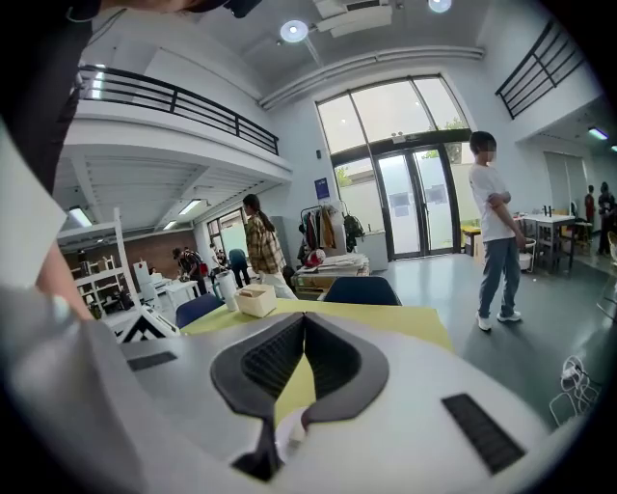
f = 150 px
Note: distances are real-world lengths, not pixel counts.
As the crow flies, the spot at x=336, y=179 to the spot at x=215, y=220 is 5.0 m.
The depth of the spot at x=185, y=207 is 2.9 m.
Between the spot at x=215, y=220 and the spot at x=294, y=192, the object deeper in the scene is the spot at x=215, y=220.
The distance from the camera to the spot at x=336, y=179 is 3.3 m.
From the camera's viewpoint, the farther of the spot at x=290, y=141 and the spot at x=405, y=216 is the spot at x=290, y=141.
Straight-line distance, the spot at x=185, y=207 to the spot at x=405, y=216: 5.2 m.
